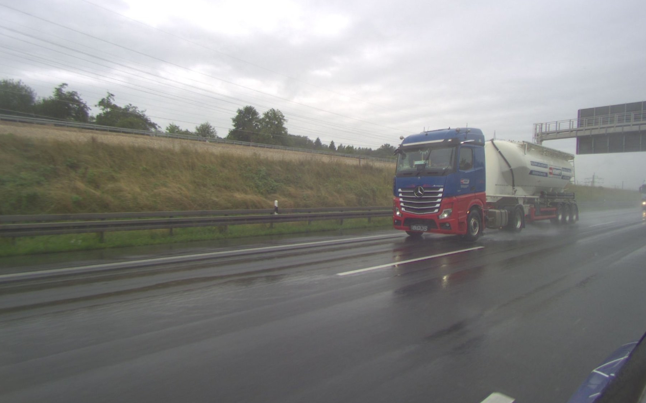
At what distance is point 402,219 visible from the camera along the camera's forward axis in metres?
13.0

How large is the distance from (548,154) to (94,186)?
20163 millimetres

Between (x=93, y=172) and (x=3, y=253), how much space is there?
6530mm

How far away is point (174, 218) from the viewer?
14.1 m

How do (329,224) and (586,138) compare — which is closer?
(329,224)

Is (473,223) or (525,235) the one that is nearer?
(473,223)

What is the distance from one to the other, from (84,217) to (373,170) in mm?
23231

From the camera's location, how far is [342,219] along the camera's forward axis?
17.2 metres

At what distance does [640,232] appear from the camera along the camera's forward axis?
48.8ft

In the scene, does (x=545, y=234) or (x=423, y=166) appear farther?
(x=545, y=234)

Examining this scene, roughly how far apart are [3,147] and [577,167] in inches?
1084

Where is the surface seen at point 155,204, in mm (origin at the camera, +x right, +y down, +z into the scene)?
(-6654, 100, 14130)

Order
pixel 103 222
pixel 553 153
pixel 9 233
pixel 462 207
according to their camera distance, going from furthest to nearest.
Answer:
pixel 553 153, pixel 462 207, pixel 103 222, pixel 9 233

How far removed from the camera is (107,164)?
16.1 m

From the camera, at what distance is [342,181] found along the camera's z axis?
24385 millimetres

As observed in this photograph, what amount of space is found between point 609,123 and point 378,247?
125 feet

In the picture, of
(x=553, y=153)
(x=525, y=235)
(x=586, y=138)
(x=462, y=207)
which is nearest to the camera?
(x=462, y=207)

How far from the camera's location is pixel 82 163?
1515 centimetres

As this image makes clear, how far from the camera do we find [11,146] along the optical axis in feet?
47.9

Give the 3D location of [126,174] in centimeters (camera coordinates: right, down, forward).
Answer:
(-866, -115, 1563)

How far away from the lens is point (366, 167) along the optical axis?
29.9 meters

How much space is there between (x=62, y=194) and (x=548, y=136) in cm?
4443

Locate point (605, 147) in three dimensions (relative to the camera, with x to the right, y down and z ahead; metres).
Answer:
(29.04, -5.33, 37.08)
